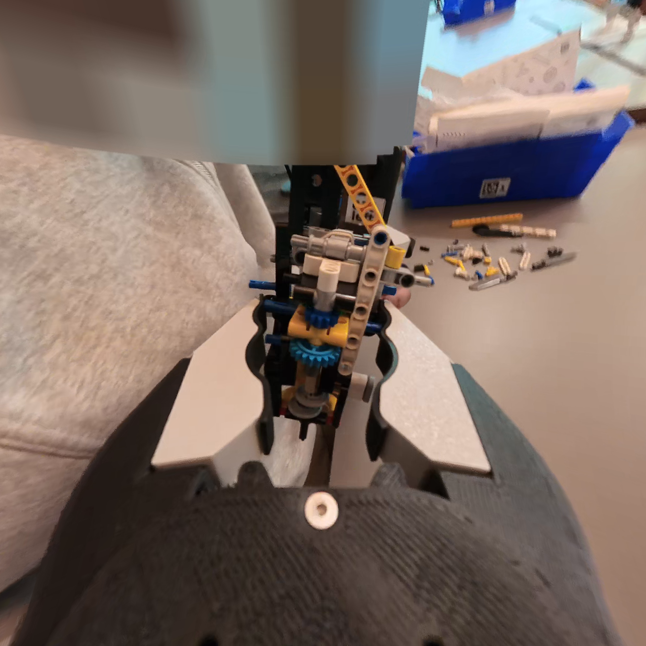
Q: need distance the blue bin seen at 507,171 to the point at 10,228
No need to be exact.
A: Around 57 centimeters.
Q: What's the spatial distance between the grey table seen at 524,349 and the yellow beam seen at 361,199? No need to be exact.
A: Around 30 centimeters.
Q: Please give distance of the point at 546,146 from the point at 209,468. No need to be exact.
A: Around 56 centimeters.
Q: Need depth of the blue bin seen at 507,171 from the camera. No need to be exact.
A: Around 43 centimeters.
Q: How far into the scene is the yellow beam seen at 361,199, counting from the camera? No need to be exact.
A: Around 12 centimeters.
Q: Quick one: depth of the grey table seen at 524,349? No need to be exact.
A: Around 31 centimeters.
Q: Tell me if the point at 531,33 is nearer to the camera than 40 centimeters. (yes/no)
A: No.
Q: As seen in the photo, which lies farther from the camera: the point at 624,551 or the point at 368,223?
A: The point at 624,551.
